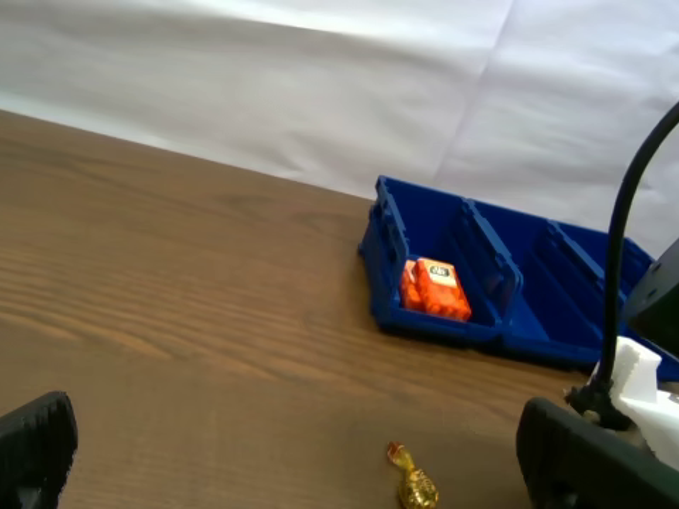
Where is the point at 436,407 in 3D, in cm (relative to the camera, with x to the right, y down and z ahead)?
(7.0, 11.3, 34.6)

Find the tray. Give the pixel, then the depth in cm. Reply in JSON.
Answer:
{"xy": [509, 303], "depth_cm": 38.9}

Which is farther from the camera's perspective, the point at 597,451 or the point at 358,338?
the point at 358,338

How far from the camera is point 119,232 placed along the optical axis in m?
0.399

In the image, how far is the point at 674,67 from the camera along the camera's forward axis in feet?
1.834

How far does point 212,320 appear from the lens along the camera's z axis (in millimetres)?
345

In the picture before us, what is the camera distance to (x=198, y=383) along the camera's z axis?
291mm

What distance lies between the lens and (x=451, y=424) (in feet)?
1.102

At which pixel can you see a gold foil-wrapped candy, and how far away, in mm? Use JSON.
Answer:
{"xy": [413, 482], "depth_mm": 272}

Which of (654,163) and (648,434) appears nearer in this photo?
(648,434)

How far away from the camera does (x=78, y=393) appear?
256 millimetres

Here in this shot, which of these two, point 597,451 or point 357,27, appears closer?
point 597,451

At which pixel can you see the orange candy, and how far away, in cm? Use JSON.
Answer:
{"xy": [437, 287], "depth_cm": 39.8}

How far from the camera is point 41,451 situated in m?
0.083

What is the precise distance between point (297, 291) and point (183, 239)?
0.394ft

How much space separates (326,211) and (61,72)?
35.6cm

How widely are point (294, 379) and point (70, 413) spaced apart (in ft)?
0.775

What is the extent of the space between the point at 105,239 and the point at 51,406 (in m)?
0.334

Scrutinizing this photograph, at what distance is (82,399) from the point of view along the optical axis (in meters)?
0.255

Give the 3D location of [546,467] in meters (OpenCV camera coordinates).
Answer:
(0.036, 0.038, 0.085)
